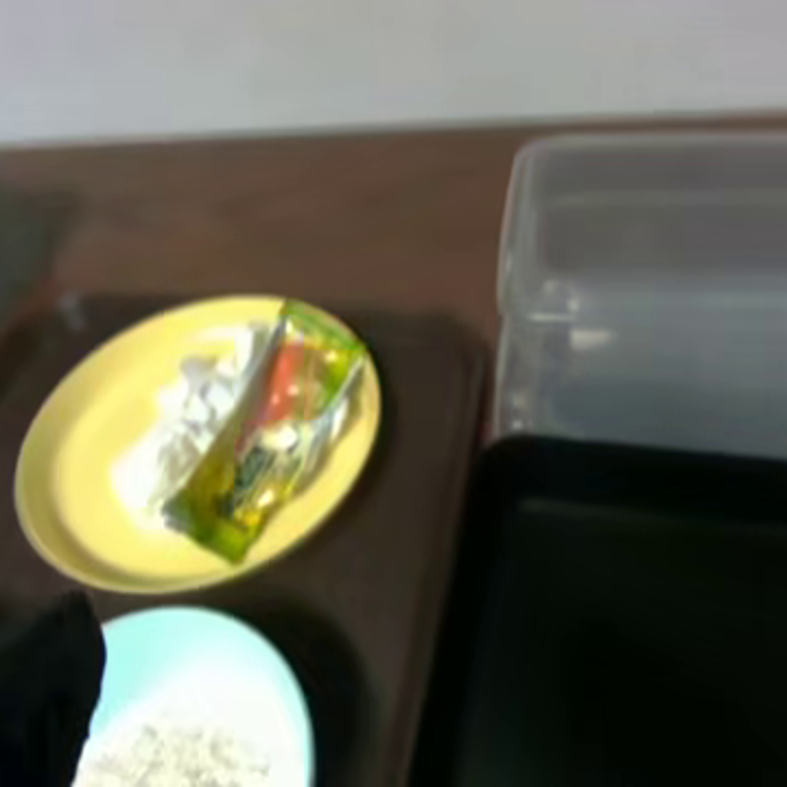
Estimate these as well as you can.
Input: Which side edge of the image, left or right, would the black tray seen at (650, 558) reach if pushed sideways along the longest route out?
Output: left
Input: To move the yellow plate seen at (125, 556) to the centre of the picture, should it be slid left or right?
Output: right
